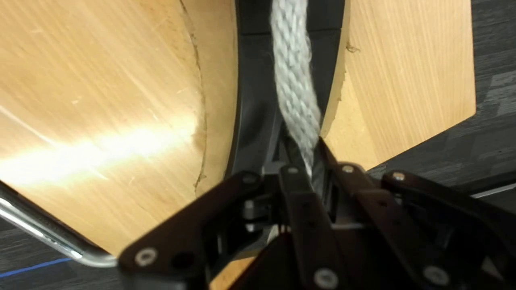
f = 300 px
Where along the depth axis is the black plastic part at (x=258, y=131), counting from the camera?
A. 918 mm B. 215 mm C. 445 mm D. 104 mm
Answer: B
